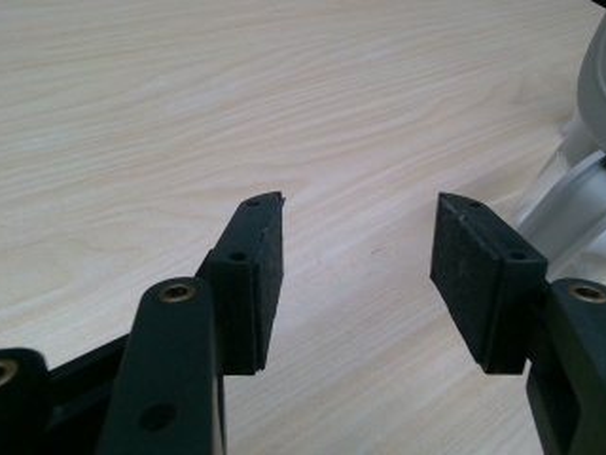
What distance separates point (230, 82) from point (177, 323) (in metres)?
0.25

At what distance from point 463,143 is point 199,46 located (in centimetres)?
20.8

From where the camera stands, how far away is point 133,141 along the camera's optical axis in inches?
9.67

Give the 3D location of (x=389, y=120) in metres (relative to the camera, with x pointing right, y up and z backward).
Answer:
(0.061, 0.075, -0.286)

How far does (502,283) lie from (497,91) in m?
0.30

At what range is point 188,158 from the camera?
9.52 inches

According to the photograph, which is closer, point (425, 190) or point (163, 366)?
point (163, 366)

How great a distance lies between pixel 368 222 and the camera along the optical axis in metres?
0.23

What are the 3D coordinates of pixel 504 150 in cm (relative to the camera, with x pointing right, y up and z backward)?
(14.2, 5.4, -28.0)

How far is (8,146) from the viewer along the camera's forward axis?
0.23 metres

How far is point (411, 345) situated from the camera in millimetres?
184

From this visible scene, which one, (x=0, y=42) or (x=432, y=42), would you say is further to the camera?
(x=432, y=42)

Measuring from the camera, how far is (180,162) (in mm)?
239

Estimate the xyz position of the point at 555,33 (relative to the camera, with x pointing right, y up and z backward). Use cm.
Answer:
(27.0, 20.8, -41.8)

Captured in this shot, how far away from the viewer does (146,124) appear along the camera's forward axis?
256 millimetres

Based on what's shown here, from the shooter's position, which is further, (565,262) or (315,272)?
(315,272)

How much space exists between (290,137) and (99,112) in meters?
0.12

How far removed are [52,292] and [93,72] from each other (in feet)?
0.54

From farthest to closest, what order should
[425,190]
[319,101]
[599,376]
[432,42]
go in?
1. [432,42]
2. [319,101]
3. [425,190]
4. [599,376]

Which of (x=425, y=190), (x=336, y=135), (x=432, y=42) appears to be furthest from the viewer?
(x=432, y=42)

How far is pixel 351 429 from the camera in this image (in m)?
0.16

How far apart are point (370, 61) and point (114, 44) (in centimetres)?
19.2

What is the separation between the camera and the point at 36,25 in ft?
1.01
